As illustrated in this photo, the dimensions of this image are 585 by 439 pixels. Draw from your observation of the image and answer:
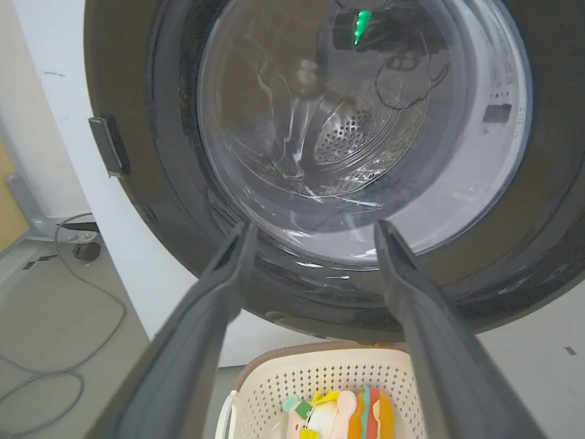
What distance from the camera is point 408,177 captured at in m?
0.40

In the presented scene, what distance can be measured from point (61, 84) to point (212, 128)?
14.9 cm

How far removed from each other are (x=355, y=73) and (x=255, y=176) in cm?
17.6

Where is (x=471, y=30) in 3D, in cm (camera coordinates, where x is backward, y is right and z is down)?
(-28.8, 18.8, -20.1)

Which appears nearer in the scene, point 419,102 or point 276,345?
point 419,102

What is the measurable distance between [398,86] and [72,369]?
31.36 inches

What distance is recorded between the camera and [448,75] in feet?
1.07

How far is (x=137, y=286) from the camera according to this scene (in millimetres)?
456

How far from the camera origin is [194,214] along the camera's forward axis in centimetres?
35.8

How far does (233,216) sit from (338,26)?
245 millimetres

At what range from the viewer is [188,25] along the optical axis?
278 mm

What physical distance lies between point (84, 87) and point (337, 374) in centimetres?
50.8

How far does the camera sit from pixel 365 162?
40.1cm

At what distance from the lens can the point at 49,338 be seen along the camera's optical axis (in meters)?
0.70

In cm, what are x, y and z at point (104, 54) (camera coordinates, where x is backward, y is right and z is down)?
(-26.7, -16.6, -14.6)

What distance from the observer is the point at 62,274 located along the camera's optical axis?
885 mm

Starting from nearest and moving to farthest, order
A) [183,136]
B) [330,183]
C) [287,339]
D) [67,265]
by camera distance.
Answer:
1. [183,136]
2. [330,183]
3. [287,339]
4. [67,265]

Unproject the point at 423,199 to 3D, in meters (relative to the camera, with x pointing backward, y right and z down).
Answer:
(-0.391, 0.177, -0.028)

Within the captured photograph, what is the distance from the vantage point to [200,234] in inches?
14.24

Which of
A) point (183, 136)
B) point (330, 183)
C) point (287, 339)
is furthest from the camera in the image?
point (287, 339)

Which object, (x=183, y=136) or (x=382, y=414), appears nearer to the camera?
(x=183, y=136)

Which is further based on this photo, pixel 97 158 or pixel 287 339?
pixel 287 339

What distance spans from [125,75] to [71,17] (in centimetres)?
7.4
